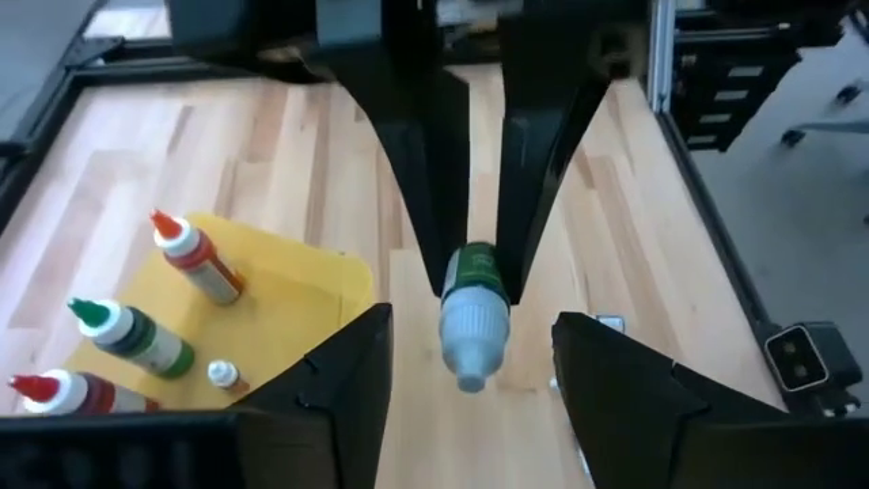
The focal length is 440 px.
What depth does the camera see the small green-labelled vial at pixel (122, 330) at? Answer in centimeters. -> 30.1 centimeters
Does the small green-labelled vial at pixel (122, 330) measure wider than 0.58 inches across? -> Yes
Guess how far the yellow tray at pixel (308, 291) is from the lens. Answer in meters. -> 0.411 meters
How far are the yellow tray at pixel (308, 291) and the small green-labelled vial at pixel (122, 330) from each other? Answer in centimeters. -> 14.8 centimeters
